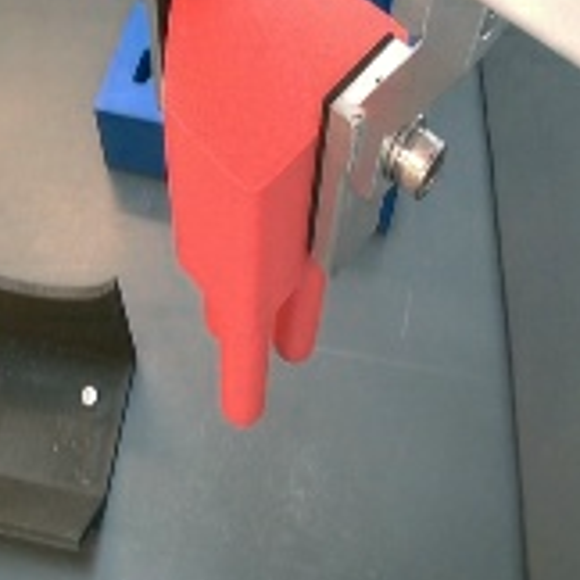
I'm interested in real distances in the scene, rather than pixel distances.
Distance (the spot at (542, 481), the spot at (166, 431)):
22.8 centimetres.
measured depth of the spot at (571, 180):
40.1 centimetres.
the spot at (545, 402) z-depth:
36.0 centimetres.
